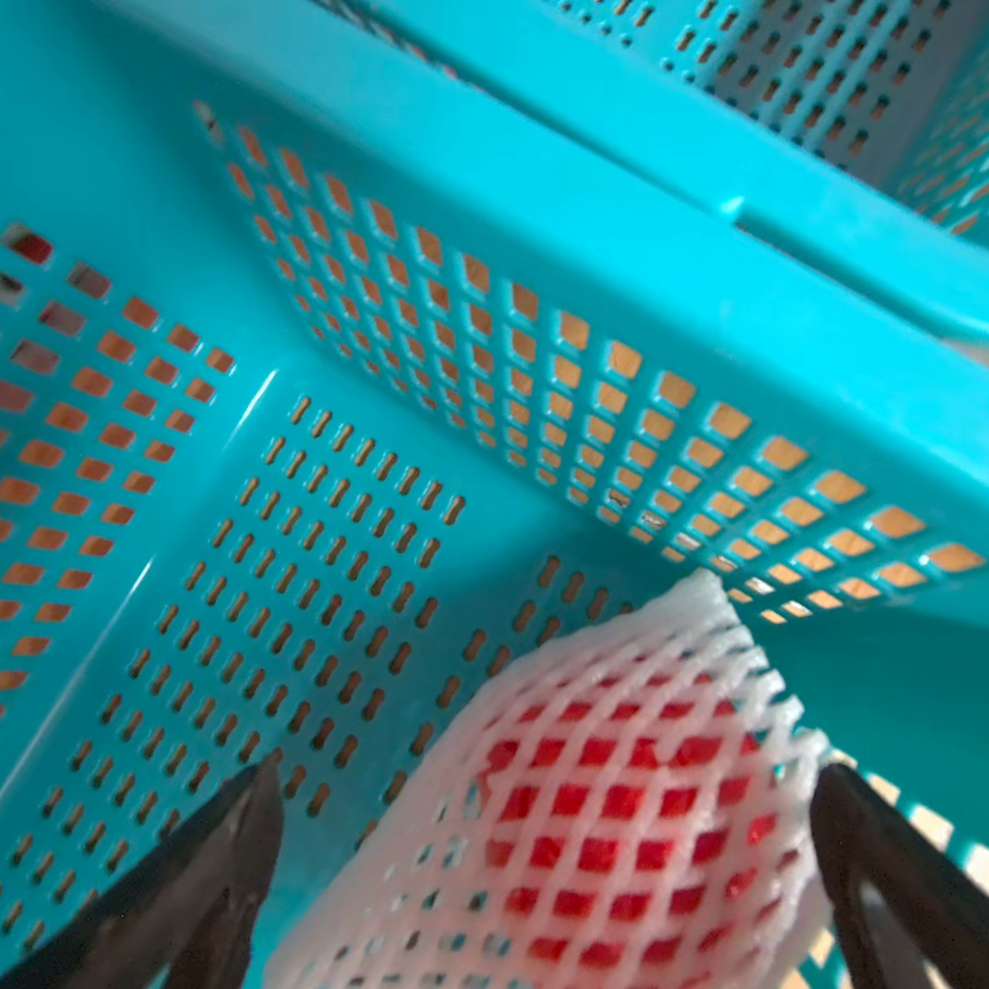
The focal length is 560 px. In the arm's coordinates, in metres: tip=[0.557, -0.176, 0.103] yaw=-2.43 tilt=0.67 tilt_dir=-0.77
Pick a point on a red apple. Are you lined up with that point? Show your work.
Red apple: pixel (605, 805)
Where the gripper would land, going straight down: (559, 754)
Error right in the image ≈ 0.009 m
Error up in the image ≈ -0.008 m
Image right, in the arm's axes = (cos(yaw), sin(yaw)) = (cos(-2.43), sin(-2.43)) = (-0.757, -0.653)
Image up, in the arm's axes = (-sin(yaw), cos(yaw)) = (0.653, -0.757)
Move = error right × image right + error up × image up = 0.009 × (-0.757, -0.653) + (-0.008) × (0.653, -0.757) = (-0.012, 0.000) m
Goal = tip + move = (0.557, -0.176) + (-0.012, 0.000) = (0.545, -0.176) m
Length of the move = √((-0.012)² + 0.000²) = 0.012 m
Lined up (within 0.02 m)? 0.012 < 0.02, so yes
